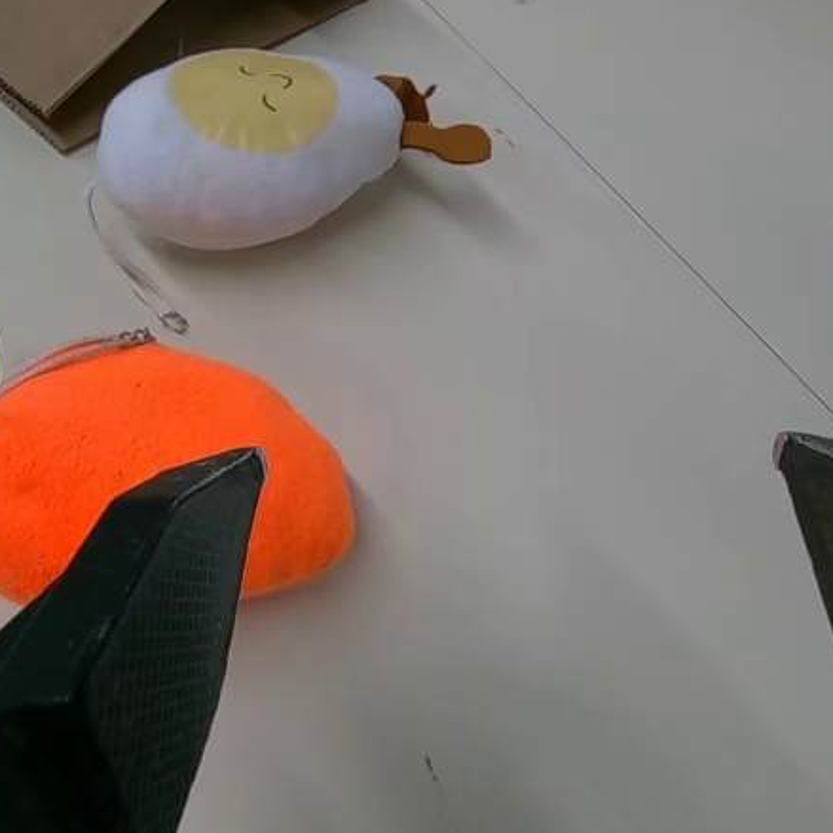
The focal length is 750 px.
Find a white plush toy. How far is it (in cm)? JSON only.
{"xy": [232, 148], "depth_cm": 21.0}
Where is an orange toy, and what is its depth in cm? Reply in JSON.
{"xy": [80, 433], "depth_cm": 15.5}
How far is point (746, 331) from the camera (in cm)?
28.9
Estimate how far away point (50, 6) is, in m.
0.255
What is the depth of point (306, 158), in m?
0.218
